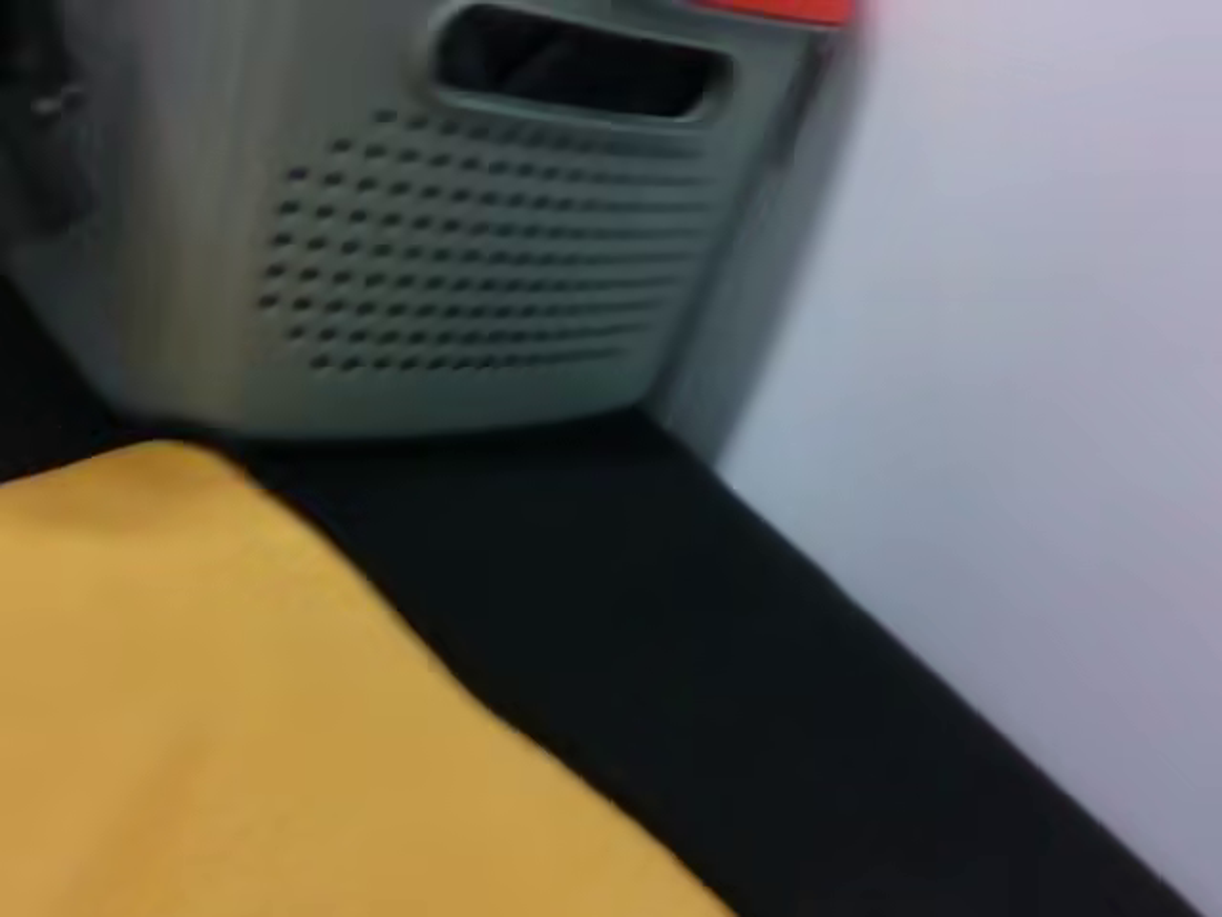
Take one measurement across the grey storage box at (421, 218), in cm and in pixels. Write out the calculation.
Actual size ≈ 22.5 cm
Edges: (90, 218), (734, 218)
Size in pixels = 734 - 90 = 644 px
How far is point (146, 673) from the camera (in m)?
0.294
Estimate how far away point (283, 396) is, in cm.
37.0
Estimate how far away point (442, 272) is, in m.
0.372
